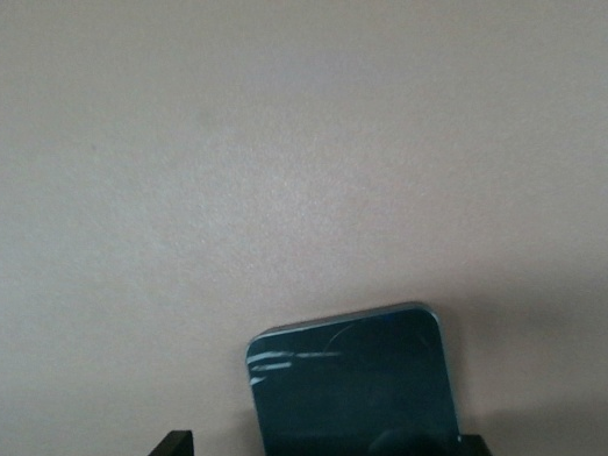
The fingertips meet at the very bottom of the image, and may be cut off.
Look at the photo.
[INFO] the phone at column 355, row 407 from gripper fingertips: 0.017 m
